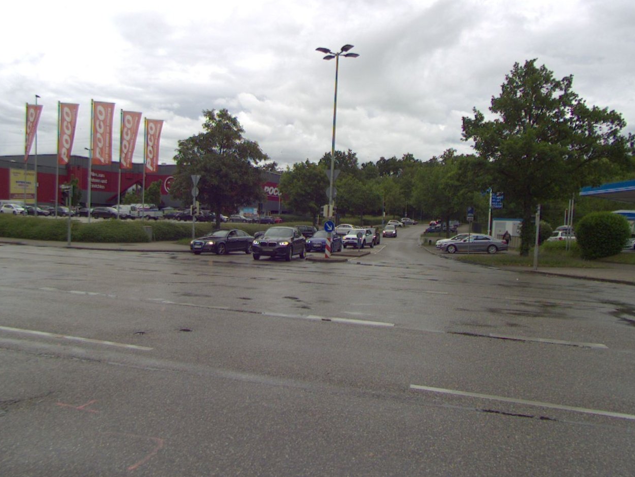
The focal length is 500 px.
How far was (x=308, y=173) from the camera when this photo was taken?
60076mm

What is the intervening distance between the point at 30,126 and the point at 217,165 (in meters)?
13.3

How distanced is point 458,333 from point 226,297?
4264 mm

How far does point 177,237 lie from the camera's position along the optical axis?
35.0 metres

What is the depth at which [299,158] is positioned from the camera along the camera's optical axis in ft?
189

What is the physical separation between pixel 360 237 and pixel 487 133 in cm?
1635

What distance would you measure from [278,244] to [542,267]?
12112 mm

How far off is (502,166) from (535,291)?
20.2m

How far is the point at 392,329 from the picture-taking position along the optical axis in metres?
7.40

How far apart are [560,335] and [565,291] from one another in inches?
262

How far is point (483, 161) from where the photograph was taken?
28.6 m

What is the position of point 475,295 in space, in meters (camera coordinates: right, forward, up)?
(3.55, 11.83, -1.25)

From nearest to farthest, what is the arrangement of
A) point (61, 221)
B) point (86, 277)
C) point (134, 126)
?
point (86, 277), point (61, 221), point (134, 126)

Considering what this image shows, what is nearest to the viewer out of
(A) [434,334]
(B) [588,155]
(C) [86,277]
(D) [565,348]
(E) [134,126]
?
(D) [565,348]

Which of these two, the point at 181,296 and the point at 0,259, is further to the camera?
the point at 0,259

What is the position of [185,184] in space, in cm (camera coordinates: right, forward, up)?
(-953, 3529, 373)

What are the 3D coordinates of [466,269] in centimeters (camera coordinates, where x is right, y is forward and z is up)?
(582, 2057, -117)

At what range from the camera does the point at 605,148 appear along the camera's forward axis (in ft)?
93.8

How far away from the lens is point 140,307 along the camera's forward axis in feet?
25.7

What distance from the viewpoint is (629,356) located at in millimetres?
6676

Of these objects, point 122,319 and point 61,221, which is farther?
point 61,221

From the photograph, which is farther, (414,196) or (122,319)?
(414,196)

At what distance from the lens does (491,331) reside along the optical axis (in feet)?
25.7
